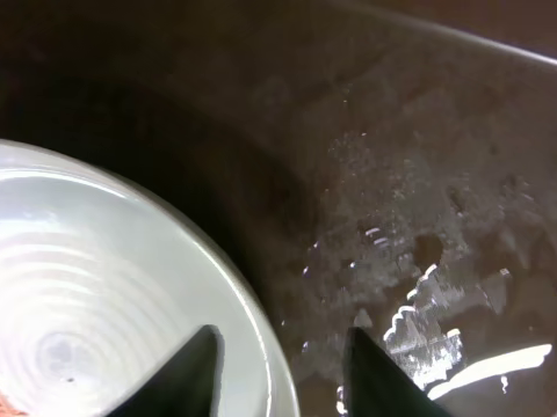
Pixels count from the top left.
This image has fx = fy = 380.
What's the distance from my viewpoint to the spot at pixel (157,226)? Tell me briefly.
In this image, the depth of the spot at pixel (157,226) is roughly 0.125 meters.
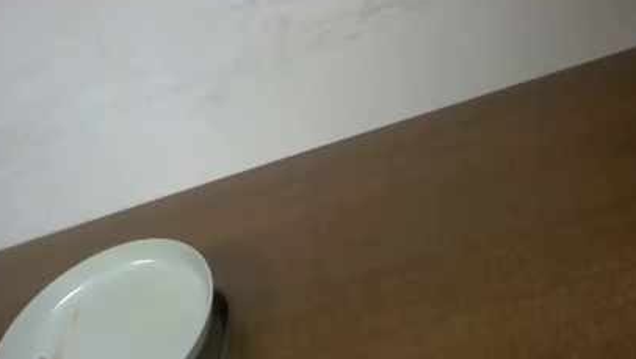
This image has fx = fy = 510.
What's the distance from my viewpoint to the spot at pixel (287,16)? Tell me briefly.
In this image, the depth of the spot at pixel (287,16) is roughly 0.558 meters.
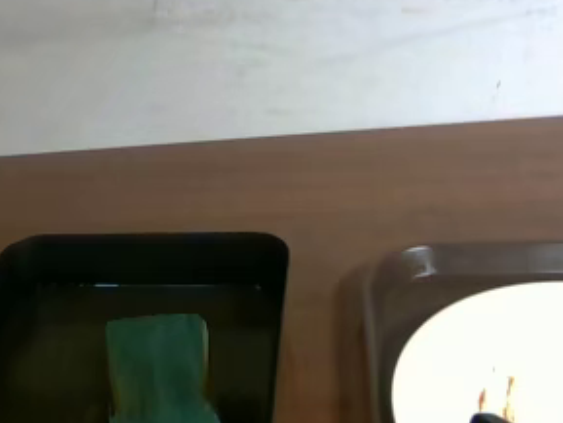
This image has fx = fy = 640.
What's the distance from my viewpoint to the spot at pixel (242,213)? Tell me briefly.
In this image, the depth of the spot at pixel (242,213) is roughly 0.499 meters.
